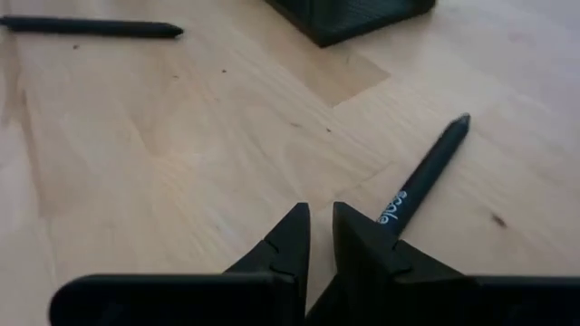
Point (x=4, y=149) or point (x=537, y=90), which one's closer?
point (x=4, y=149)
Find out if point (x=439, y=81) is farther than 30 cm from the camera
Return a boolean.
False
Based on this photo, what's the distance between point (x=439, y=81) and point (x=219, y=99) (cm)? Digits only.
11.6
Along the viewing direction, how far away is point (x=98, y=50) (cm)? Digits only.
17.2
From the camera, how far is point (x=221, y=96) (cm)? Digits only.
14.5
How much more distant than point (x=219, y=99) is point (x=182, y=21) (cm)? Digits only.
4.3
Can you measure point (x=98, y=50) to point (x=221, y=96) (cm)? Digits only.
9.1
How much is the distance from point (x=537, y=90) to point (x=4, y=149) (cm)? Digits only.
26.0
